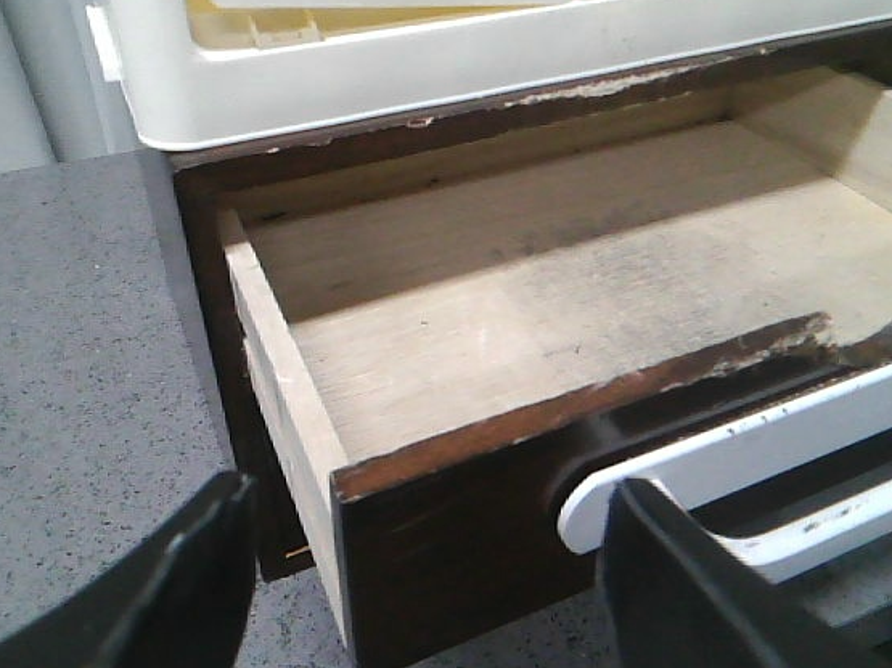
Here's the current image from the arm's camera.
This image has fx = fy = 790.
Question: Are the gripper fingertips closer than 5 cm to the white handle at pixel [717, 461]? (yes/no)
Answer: no

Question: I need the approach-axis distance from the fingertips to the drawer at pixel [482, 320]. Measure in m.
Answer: 0.193 m

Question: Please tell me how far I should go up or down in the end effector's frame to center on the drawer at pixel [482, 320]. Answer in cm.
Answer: 4.3 cm down

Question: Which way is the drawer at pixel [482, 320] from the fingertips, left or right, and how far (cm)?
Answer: 2.3 cm to the right

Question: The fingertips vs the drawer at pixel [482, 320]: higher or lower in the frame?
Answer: lower

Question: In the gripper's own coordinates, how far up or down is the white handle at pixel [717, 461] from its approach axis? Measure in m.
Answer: 0.038 m down

